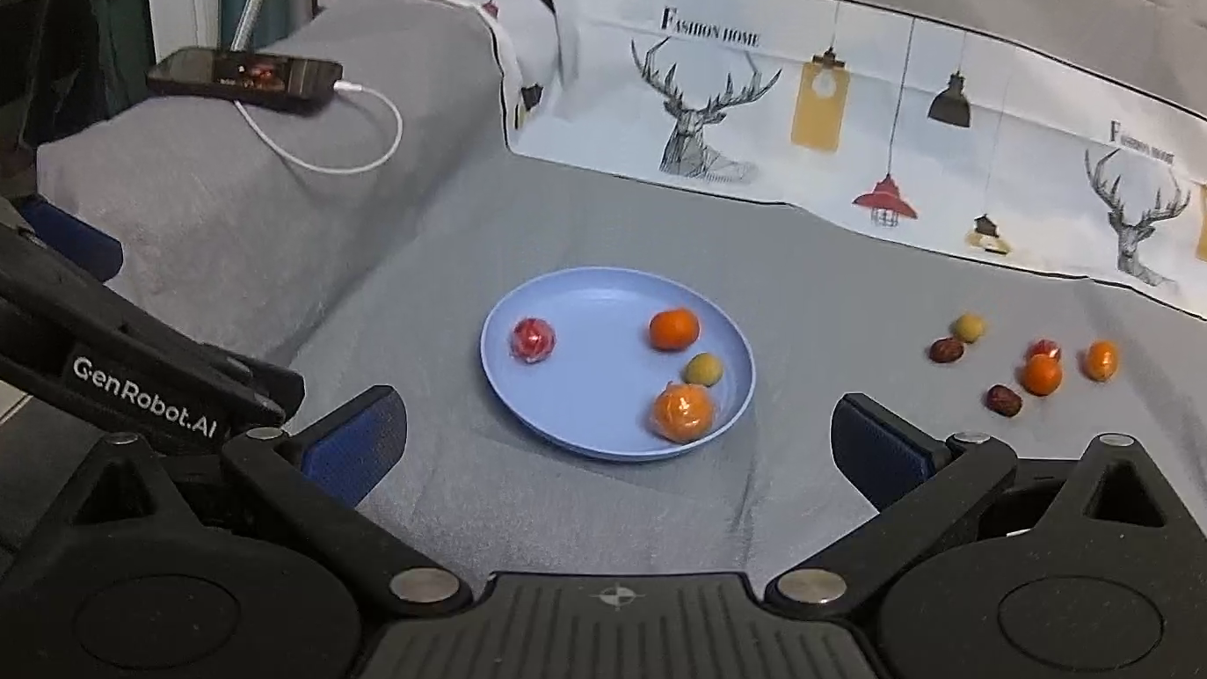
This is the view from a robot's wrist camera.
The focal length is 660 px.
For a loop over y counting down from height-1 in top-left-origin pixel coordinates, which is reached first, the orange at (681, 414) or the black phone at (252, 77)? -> the orange
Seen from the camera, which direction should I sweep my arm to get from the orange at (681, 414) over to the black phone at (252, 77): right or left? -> left
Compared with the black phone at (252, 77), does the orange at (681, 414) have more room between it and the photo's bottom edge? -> no
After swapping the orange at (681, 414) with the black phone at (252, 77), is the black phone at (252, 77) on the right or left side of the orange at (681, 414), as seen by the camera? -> right
